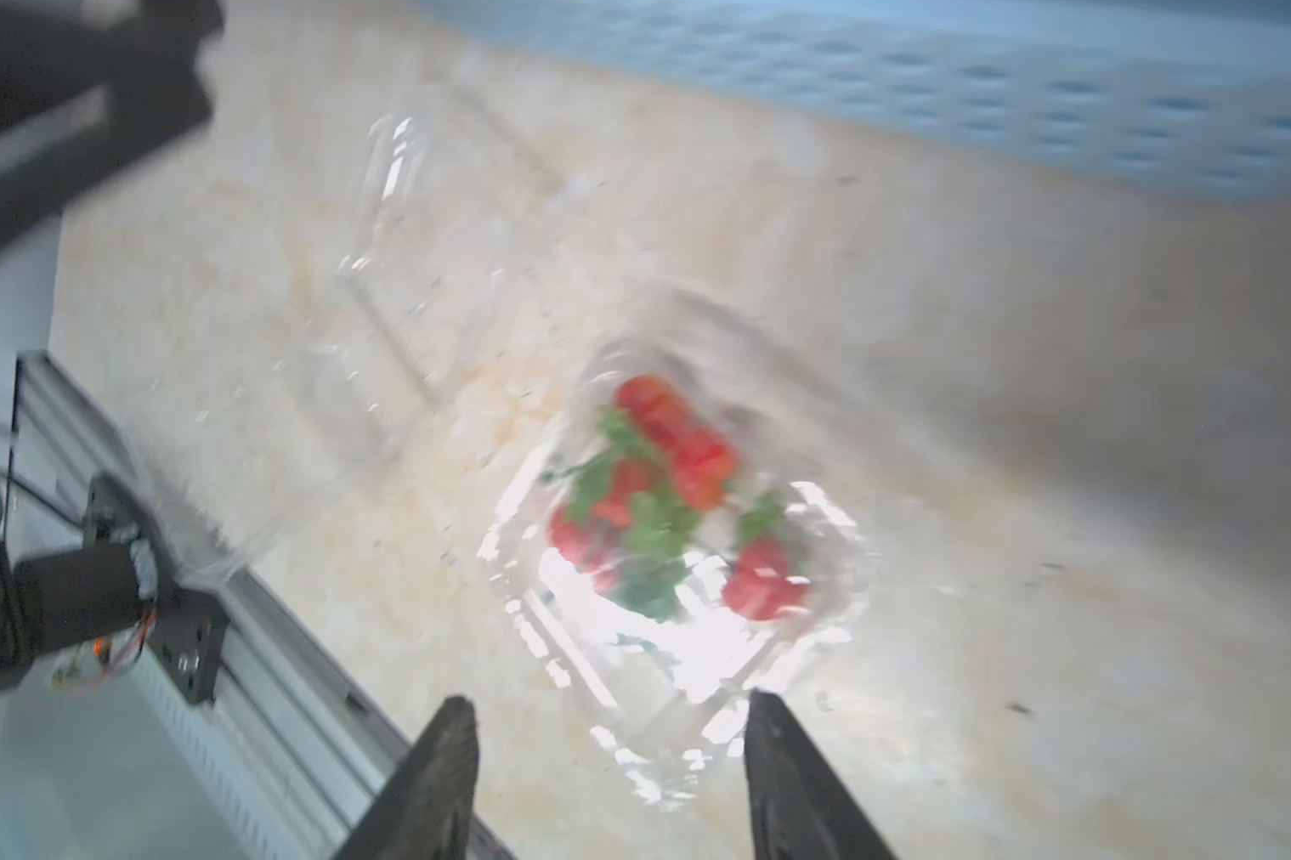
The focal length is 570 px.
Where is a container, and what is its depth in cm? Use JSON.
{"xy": [677, 568], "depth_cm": 20.0}
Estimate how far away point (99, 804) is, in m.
0.465
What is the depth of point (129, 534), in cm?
39.9
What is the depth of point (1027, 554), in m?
0.149
